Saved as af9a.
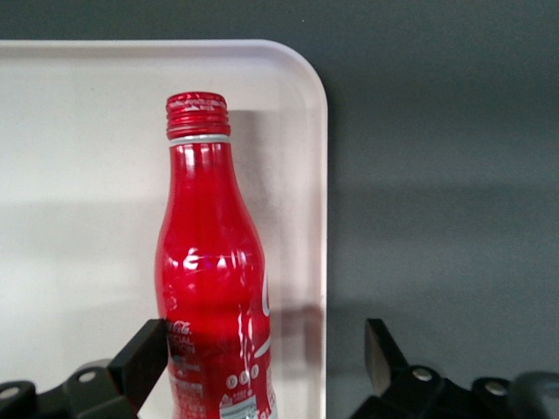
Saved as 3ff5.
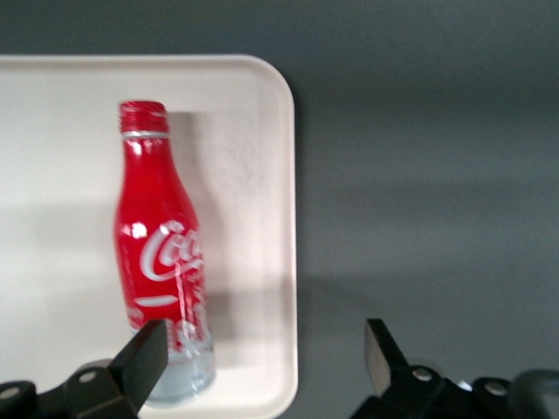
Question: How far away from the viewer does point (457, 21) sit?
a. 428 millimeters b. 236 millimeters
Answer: b

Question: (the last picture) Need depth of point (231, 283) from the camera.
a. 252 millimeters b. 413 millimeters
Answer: a

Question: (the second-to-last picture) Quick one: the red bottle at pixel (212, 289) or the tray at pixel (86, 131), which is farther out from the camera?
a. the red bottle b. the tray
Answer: b

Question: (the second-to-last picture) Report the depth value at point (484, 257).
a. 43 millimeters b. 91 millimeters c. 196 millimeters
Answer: c

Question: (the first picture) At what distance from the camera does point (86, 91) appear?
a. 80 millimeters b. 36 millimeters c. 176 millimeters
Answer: c

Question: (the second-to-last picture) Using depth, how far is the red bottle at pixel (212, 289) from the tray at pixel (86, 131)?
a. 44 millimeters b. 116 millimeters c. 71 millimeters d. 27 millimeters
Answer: b

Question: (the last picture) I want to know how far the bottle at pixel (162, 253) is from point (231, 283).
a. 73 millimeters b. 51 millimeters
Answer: a

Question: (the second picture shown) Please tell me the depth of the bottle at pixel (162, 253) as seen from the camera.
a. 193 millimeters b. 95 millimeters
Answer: a

